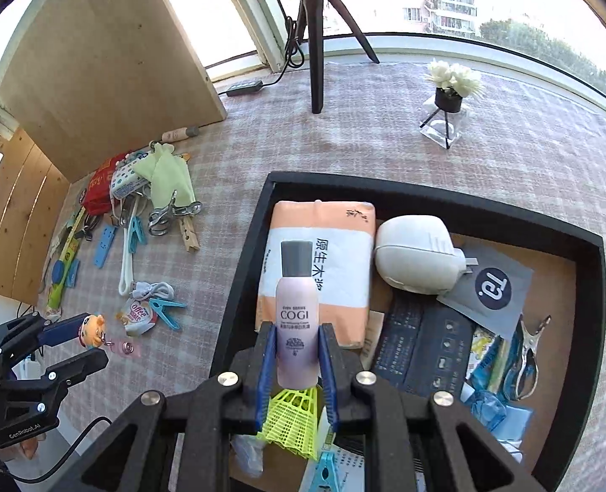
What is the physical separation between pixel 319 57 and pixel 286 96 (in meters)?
0.095

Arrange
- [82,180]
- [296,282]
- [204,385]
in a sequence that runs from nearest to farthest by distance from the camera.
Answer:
1. [204,385]
2. [296,282]
3. [82,180]

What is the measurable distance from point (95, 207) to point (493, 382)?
0.590 m

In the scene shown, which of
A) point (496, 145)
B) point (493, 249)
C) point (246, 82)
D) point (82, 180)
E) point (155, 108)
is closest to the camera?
point (493, 249)

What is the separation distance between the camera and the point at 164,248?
29.5 cm

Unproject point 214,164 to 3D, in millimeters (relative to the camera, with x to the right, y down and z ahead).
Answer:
(-117, -111, 320)

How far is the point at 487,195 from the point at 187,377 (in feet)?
1.209

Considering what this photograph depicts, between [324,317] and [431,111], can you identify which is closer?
[324,317]

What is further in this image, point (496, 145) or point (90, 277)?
point (90, 277)

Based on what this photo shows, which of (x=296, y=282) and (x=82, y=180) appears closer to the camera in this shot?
(x=296, y=282)

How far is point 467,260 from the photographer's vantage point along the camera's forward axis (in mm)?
184

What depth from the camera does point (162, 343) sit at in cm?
25.1

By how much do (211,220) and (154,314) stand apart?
0.134 meters

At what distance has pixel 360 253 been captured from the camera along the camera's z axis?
0.587ft

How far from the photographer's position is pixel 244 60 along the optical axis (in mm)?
380

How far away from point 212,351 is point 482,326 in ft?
0.820

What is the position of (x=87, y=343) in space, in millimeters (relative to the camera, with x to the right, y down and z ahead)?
(-158, 68, 129)

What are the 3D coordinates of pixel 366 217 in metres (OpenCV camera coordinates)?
(0.047, -0.021, 0.188)

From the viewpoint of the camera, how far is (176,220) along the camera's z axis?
0.304 meters

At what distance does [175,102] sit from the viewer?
1.038 ft

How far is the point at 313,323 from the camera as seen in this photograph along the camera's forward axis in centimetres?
11.2

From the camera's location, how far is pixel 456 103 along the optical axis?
196mm

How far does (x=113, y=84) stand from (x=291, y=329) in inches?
17.98
